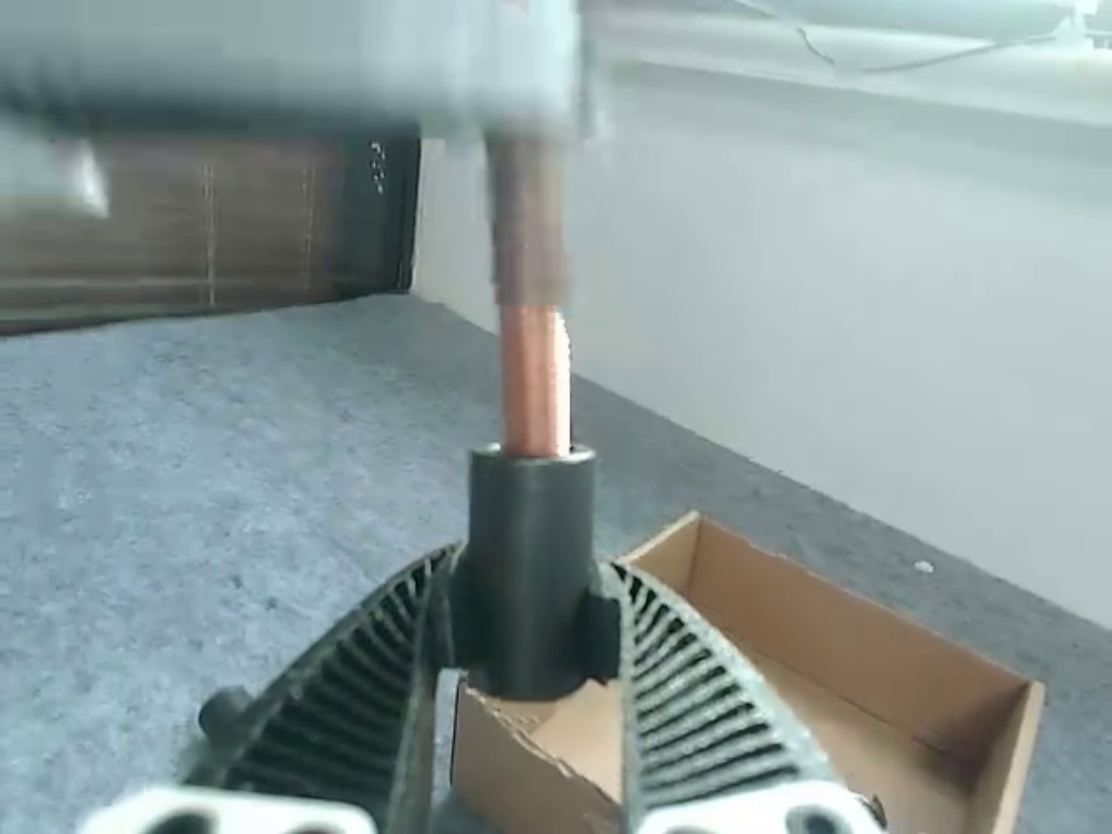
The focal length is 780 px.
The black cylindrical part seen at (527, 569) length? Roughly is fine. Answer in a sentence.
The span of the black cylindrical part seen at (527, 569) along its longest direction is 0.03m.
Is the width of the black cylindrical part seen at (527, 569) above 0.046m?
No.
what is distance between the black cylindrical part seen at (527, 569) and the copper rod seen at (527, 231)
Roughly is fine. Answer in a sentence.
A string stretched from the black cylindrical part seen at (527, 569) to the copper rod seen at (527, 231) would measure 0.05m.
